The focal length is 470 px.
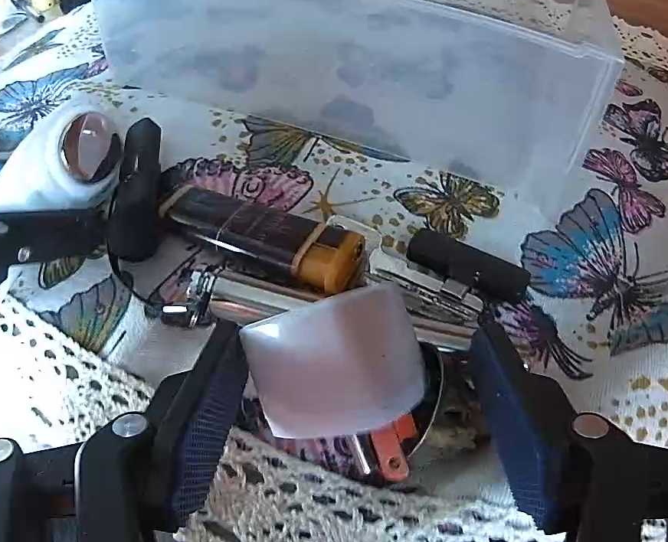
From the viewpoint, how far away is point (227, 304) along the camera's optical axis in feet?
0.45

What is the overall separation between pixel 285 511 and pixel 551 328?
10.1 centimetres

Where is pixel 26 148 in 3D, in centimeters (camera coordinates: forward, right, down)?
(14.1, -11.3, -4.1)

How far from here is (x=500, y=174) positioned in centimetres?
18.1

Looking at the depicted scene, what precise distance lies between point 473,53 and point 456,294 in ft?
0.27

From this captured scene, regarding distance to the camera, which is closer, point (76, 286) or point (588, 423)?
point (588, 423)

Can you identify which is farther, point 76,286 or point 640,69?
point 640,69

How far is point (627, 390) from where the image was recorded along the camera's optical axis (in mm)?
110

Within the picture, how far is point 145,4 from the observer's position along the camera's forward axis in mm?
185

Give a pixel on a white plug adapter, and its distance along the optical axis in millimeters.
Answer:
[332, 360], 101 millimeters

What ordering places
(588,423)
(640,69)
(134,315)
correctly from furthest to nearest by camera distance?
(640,69) > (134,315) > (588,423)

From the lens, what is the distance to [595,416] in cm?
7.4

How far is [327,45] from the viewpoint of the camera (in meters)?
0.17

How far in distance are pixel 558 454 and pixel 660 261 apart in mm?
140

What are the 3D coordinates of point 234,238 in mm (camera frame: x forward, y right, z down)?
(150, -32, -10)

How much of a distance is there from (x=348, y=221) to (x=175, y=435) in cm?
11.5

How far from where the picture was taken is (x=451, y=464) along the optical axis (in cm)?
11.6

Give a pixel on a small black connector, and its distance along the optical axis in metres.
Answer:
(467,265), 0.155 metres

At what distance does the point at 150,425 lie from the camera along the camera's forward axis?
76 mm
